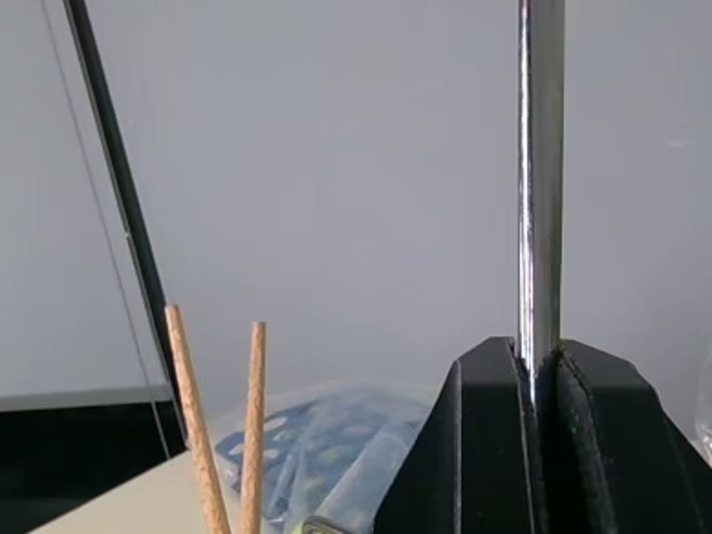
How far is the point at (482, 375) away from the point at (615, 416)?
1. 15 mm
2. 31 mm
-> 1
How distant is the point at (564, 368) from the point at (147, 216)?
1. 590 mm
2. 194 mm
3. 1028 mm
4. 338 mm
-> 3
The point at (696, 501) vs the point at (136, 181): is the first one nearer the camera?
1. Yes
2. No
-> 1
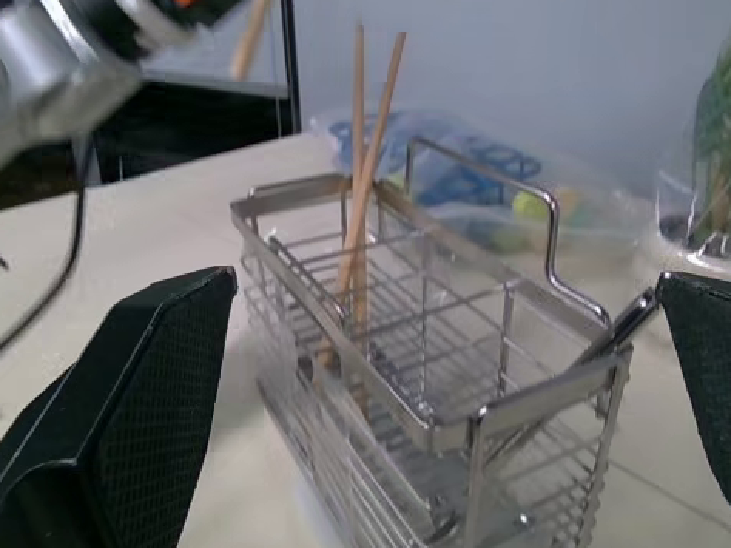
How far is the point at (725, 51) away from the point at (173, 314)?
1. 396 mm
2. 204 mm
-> 1
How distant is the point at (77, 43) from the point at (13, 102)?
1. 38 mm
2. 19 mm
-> 1
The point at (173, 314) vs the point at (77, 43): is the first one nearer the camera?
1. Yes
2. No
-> 1
